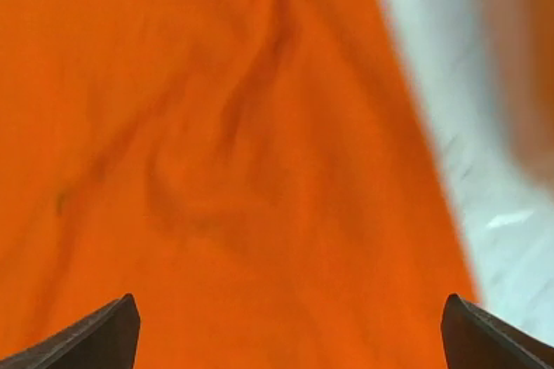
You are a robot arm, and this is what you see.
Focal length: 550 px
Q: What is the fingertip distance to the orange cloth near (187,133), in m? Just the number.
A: 0.228
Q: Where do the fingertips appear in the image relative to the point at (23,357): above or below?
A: above
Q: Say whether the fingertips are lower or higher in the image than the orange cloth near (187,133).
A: lower
